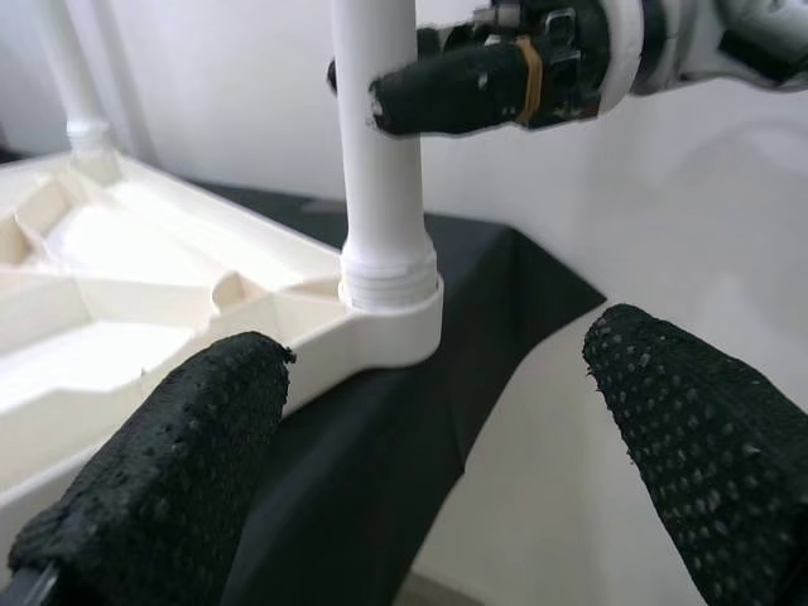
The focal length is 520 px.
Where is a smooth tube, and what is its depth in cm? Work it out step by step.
Position in the image: (388, 253)
Edges: (343, 156), (419, 153)
Span in the image = √((419 - 343)² + (156 - 153)²) = 76 px
True span ≈ 3.8 cm
Depth = focal length × true span / span in the image = 520 × 3.8 / 76 = 26.0 cm
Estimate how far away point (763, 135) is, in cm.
34.6
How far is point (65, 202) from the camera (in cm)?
50.8
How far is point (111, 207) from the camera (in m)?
0.490
